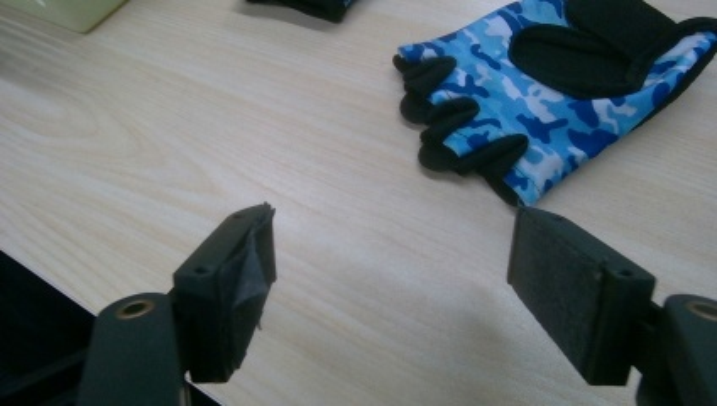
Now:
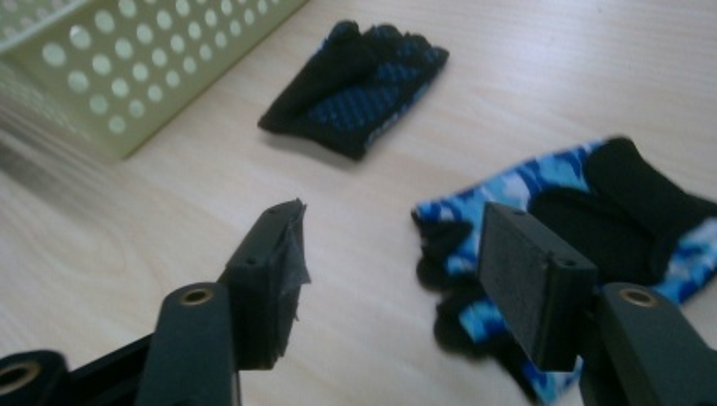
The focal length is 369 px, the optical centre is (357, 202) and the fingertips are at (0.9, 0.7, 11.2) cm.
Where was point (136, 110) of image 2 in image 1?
out of view
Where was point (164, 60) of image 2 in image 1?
out of view
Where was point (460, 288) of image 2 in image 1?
[444, 118]
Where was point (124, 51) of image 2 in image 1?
out of view
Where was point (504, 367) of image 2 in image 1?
[487, 183]
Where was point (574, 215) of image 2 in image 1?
[553, 51]
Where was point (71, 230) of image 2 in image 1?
[34, 101]
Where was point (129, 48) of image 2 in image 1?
out of view
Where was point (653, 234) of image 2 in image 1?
[629, 56]
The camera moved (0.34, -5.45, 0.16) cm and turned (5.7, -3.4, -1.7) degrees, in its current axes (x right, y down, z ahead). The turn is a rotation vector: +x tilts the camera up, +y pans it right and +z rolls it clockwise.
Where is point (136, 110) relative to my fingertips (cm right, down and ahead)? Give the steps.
In image 1: out of view, so can't triangulate
Depth by eye ≈ 22.0 cm
Right of the camera = (x - centre x) · depth / focal length = (136 - 357) · 22.0 / 369 = -13.2 cm
Down from the camera = (y - centre y) · depth / focal length = (110 - 202) · 22.0 / 369 = -5.5 cm
Offset = (right, down, depth) - fingertips = (-13.2, -5.5, 22.0) - (0.9, 0.7, 11.2) = (-14.1, -6.2, 10.8) cm
Between the fingers? no
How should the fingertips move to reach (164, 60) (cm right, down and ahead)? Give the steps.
In image 1: out of view, so can't triangulate
Depth by eye ≈ 22.3 cm
Right of the camera ≈ -11.8 cm
Down from the camera ≈ -8.7 cm
Offset = (right, down, depth) - fingertips = (-11.8, -8.7, 22.3) - (0.9, 0.7, 11.2) = (-12.7, -9.4, 11.1) cm
Between the fingers? no
